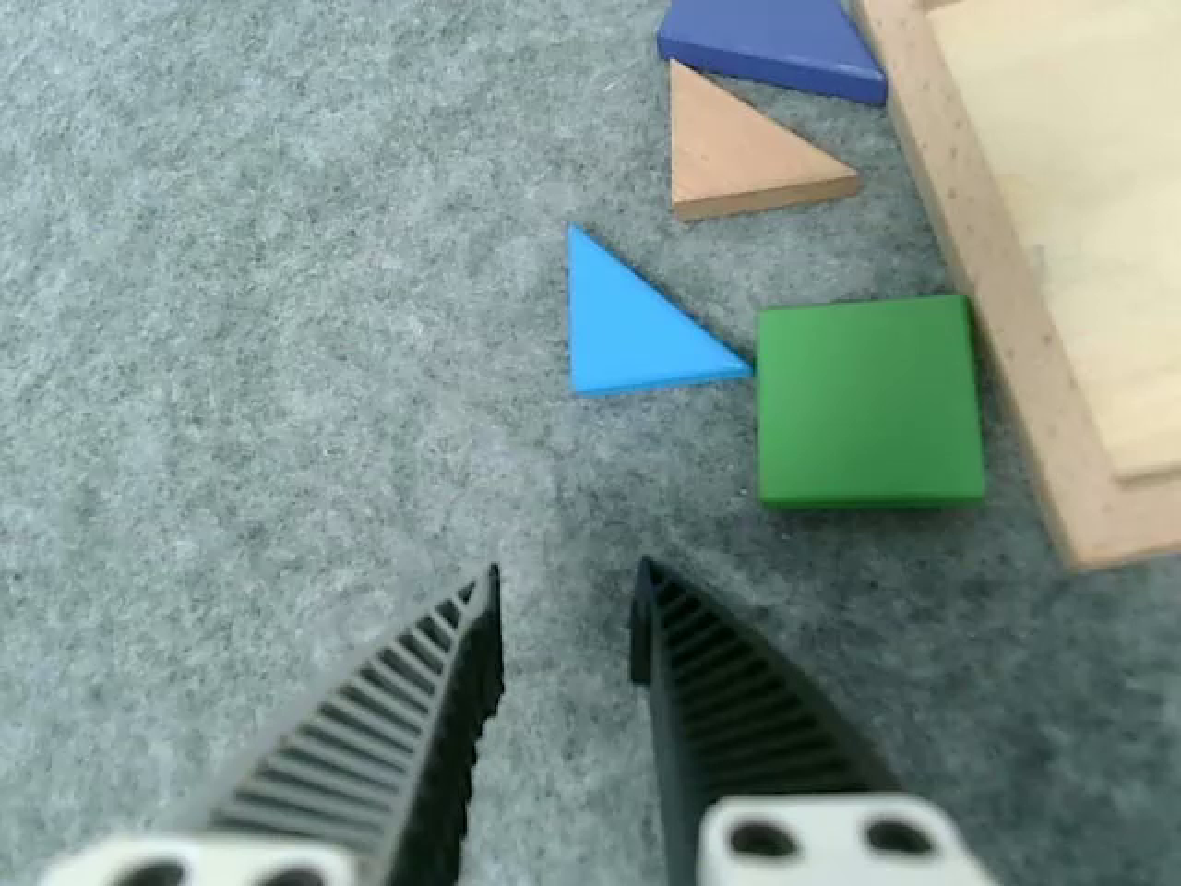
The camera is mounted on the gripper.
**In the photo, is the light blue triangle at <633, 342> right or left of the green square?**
Left

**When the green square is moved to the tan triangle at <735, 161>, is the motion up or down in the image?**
Up

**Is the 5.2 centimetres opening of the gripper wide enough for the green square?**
Yes

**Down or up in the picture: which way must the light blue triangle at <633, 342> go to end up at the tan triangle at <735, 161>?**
Up

